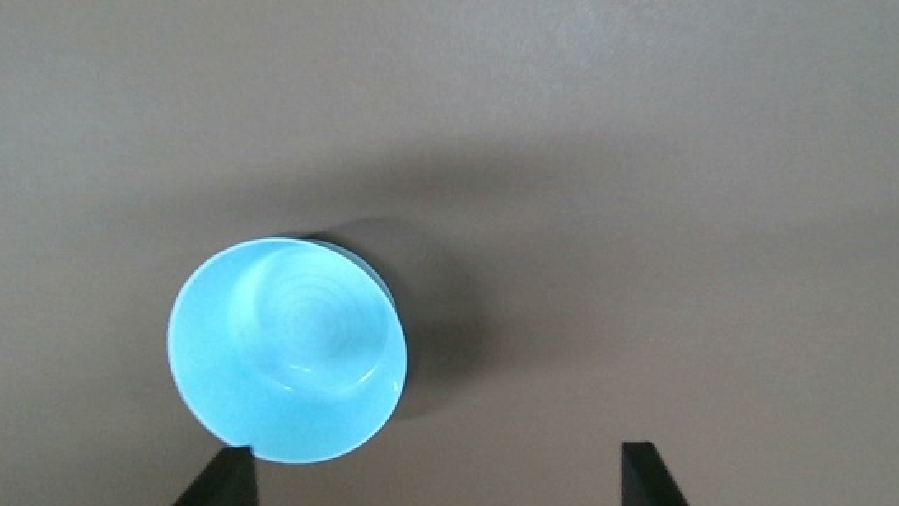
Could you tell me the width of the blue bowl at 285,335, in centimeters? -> Approximately 12.0 cm
